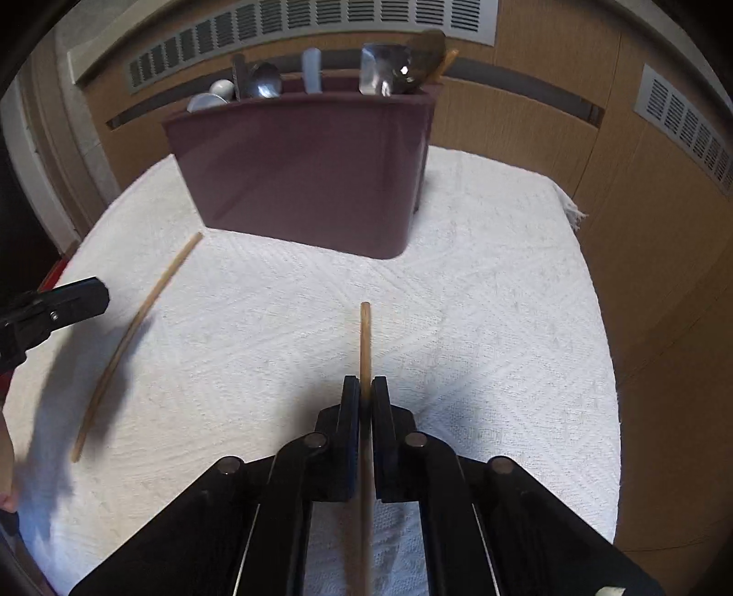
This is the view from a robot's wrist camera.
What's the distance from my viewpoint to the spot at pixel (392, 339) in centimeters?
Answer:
14.8
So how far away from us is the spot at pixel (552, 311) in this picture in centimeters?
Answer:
15.7
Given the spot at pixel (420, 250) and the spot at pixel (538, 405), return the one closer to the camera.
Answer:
spot at pixel (538, 405)
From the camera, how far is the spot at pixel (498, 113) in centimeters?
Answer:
24.1
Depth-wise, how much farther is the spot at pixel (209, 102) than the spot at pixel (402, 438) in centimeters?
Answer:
6.9
